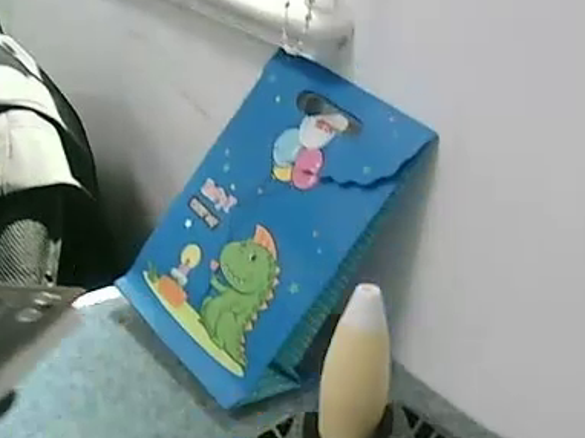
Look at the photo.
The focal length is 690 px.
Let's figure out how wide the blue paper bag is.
About 0.263 meters
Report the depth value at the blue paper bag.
About 0.560 meters
